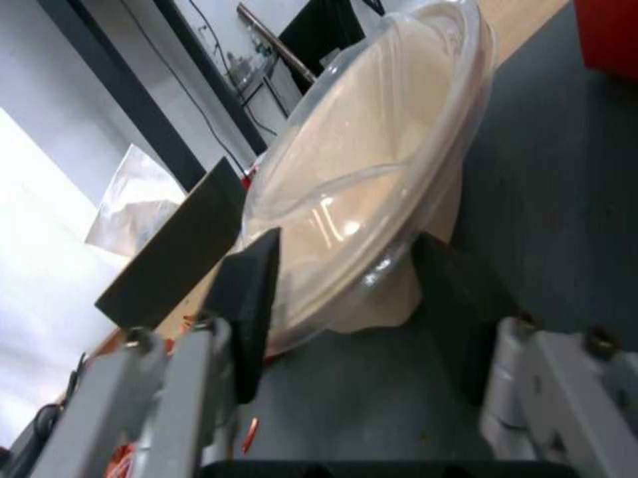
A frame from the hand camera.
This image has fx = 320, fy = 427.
Length of the straight line joining the spot at pixel x=83, y=40 and the spot at pixel x=70, y=277 in centimeters? Answer: 31.7 cm
Can you tell me whether the spot at pixel x=488, y=362 or the spot at pixel x=70, y=277 is closer to the camera? Answer: The spot at pixel x=488, y=362
What's the range from the camera to the spot at pixel x=85, y=273 in centimeters? Answer: 54.9 cm
The spot at pixel x=383, y=247: less than 5 cm from camera? True or false? Answer: False
The spot at pixel x=23, y=67: less than 100 cm from camera? True or false? Answer: True
